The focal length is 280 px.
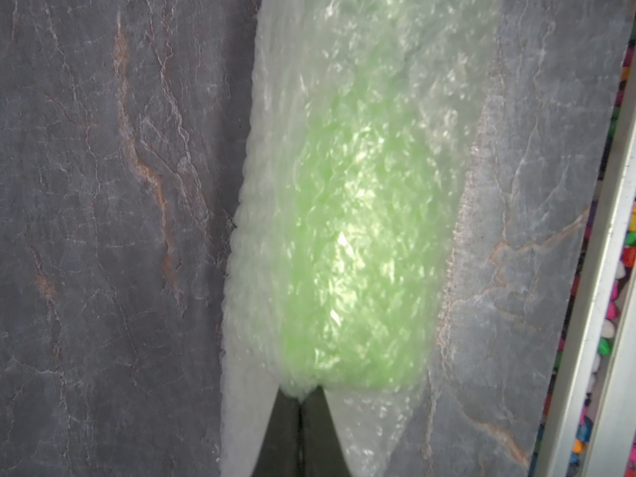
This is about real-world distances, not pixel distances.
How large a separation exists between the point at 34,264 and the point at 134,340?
9.2 centimetres

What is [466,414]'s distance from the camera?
0.182 m

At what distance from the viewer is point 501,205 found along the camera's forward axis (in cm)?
17.1

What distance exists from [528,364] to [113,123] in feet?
0.977

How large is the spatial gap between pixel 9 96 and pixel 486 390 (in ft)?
1.205

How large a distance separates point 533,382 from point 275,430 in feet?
0.587

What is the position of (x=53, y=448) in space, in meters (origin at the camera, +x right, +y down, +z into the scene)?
(-0.204, 0.151, 0.199)

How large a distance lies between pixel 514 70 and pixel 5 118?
0.332m

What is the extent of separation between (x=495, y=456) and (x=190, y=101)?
282 millimetres

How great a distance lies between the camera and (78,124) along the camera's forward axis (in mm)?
178

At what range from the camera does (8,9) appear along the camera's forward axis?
0.572ft

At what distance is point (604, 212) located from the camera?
174 mm

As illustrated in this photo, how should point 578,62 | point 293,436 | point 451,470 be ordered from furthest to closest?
1. point 451,470
2. point 578,62
3. point 293,436

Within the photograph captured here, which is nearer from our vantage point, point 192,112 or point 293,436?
point 293,436

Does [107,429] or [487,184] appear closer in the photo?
[487,184]

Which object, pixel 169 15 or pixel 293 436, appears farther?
pixel 169 15

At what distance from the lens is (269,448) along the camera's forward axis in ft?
0.211

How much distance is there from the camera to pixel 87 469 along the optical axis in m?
0.199

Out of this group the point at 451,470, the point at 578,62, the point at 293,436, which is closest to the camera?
the point at 293,436

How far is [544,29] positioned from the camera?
163mm

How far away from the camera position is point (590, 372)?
181 mm

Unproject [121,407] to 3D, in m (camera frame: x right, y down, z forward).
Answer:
(-0.144, 0.115, 0.194)

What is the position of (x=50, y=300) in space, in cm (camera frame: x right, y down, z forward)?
(-19.7, 4.3, 19.0)
